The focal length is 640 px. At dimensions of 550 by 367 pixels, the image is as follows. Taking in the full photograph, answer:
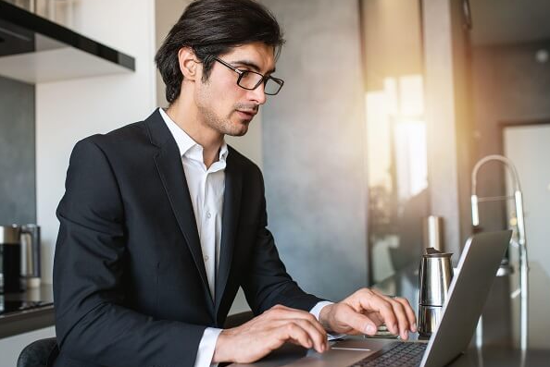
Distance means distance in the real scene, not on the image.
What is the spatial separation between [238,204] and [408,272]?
1.69 m

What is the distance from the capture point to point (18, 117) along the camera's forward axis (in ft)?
8.61

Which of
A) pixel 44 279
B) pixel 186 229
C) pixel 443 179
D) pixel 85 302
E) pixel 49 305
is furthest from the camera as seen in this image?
pixel 443 179

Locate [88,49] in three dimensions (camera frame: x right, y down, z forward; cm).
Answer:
(-65, -47, 222)

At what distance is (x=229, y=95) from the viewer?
4.80ft

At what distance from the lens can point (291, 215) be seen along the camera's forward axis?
4.24 m

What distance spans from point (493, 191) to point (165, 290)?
6.24m

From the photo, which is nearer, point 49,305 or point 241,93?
point 241,93

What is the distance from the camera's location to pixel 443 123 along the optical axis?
375 centimetres

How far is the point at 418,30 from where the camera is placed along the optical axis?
387 cm

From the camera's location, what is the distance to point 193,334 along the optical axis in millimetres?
1051

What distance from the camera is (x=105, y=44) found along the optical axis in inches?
99.4

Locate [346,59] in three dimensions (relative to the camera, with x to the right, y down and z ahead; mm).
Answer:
(463, -800, 4139)

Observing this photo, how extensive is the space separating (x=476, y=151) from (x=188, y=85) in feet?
18.9

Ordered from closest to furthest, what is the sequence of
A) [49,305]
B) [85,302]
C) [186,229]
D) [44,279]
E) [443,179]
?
[85,302], [186,229], [49,305], [44,279], [443,179]

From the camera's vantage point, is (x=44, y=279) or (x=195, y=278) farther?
(x=44, y=279)

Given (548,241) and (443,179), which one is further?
(548,241)

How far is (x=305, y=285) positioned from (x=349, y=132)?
104 cm

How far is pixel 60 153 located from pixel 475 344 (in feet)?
6.49

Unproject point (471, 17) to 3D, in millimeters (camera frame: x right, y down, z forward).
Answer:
(1863, -1578, 6101)

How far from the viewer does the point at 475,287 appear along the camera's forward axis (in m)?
1.03

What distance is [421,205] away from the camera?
3.85m

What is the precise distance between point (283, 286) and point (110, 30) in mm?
1462
